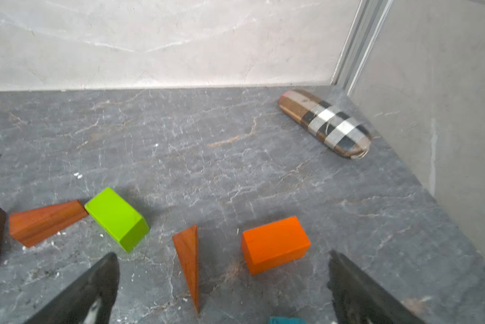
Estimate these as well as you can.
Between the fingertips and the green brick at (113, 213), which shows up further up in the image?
The green brick at (113, 213)
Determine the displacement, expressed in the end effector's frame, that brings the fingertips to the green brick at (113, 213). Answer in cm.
Left: 11.8 centimeters, then down: 7.1 centimeters, then forward: 10.0 centimeters
